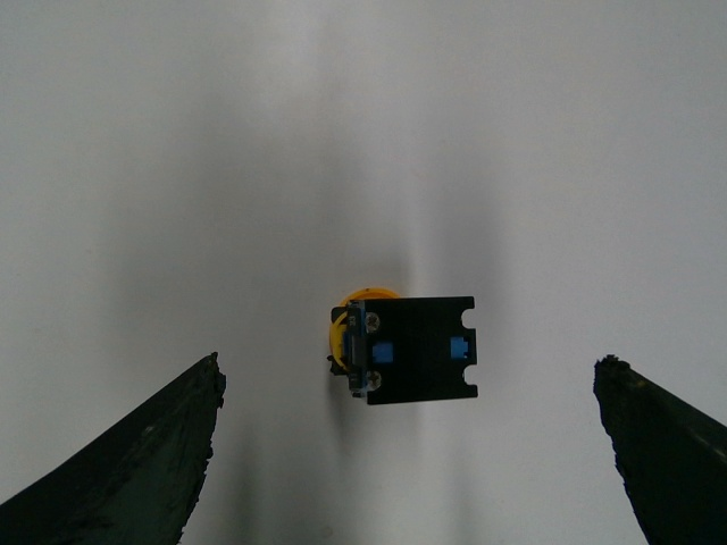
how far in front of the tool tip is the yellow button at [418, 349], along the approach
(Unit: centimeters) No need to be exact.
2 cm
